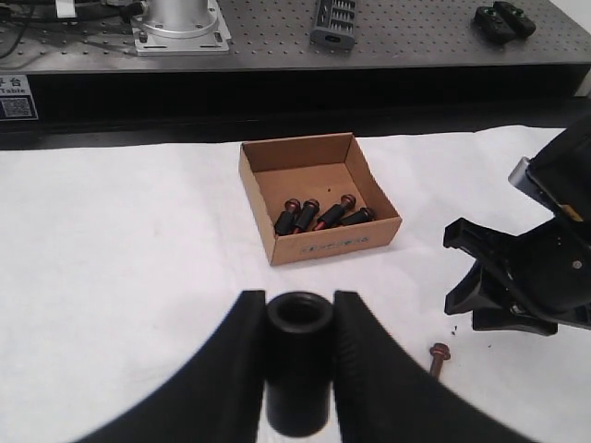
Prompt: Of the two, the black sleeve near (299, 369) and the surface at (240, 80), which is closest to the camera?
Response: The black sleeve near (299, 369).

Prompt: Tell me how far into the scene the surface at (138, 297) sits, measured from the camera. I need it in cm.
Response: ~45.1 centimetres.

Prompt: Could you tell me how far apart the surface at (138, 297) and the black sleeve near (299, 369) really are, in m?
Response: ~0.383 metres.

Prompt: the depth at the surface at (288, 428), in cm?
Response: ~11.5 centimetres.

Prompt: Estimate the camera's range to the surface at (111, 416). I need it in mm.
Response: ~379 millimetres.

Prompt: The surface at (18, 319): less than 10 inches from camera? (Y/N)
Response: N.

